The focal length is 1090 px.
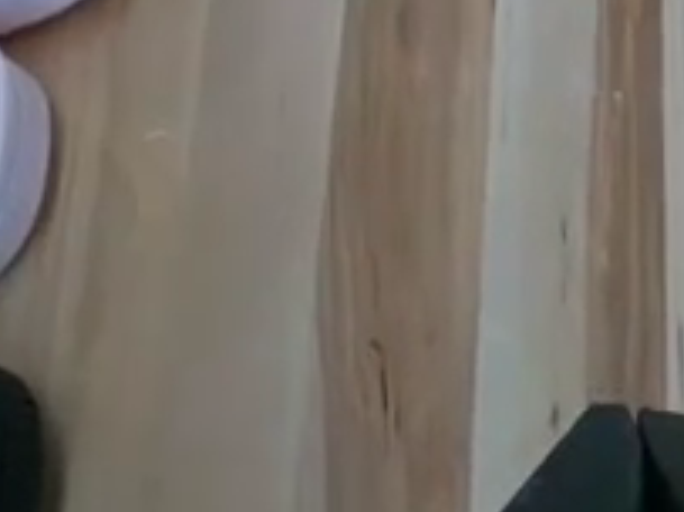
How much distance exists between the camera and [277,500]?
0.261 m

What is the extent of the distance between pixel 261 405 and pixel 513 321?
0.217ft

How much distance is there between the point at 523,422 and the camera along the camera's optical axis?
0.788 feet

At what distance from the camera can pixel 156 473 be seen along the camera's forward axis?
0.279 meters

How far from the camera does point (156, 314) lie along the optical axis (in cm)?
29.6

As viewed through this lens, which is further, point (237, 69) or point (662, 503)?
point (237, 69)

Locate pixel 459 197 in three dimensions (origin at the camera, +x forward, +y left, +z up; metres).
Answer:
(0.268, -0.029, 0.014)

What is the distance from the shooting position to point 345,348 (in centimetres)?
26.8

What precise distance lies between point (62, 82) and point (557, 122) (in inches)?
6.12

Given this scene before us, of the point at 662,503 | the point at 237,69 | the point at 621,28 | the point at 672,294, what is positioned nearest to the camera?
the point at 662,503

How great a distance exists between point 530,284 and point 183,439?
0.094 m

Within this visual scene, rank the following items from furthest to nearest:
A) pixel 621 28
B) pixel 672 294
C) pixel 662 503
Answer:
pixel 621 28 > pixel 672 294 > pixel 662 503

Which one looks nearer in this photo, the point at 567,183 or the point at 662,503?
the point at 662,503

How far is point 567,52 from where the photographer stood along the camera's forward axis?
26.9cm

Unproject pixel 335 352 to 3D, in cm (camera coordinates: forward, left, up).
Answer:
(26.9, 0.1, -2.3)

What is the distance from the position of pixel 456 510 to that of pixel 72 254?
136 mm

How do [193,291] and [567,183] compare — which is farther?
[193,291]

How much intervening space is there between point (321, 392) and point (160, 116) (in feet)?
0.332

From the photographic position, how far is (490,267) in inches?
10.14

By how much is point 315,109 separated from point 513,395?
0.327ft

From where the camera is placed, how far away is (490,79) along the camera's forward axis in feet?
0.907

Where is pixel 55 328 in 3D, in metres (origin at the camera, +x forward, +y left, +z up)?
(0.310, 0.074, -0.020)

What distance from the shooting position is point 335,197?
0.935 feet
